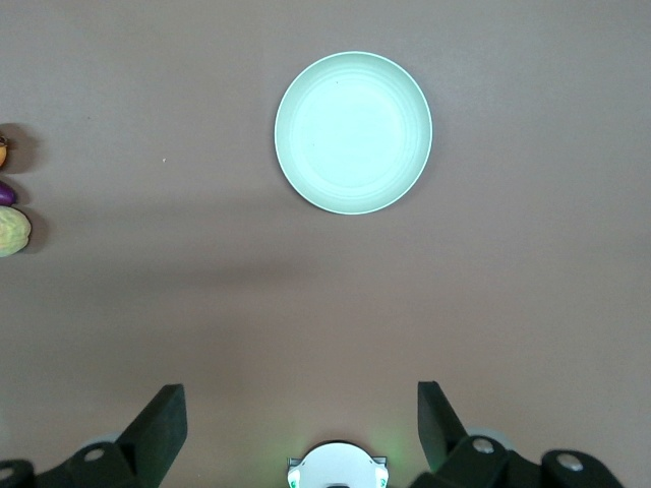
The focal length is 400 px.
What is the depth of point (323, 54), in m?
0.555
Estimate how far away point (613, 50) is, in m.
0.552
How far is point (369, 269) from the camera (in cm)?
64.0
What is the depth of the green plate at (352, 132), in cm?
55.9
